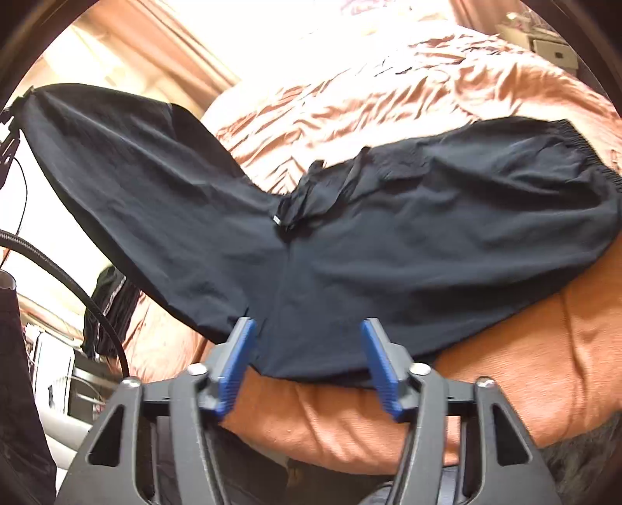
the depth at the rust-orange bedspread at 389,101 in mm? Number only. 366
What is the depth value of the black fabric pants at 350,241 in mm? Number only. 245
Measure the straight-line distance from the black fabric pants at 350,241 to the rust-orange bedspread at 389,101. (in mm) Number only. 323
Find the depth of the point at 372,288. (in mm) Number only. 201
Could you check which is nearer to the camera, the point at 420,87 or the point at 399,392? point at 399,392
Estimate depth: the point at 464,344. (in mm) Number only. 142
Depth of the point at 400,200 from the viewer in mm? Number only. 233
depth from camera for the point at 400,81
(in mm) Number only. 374
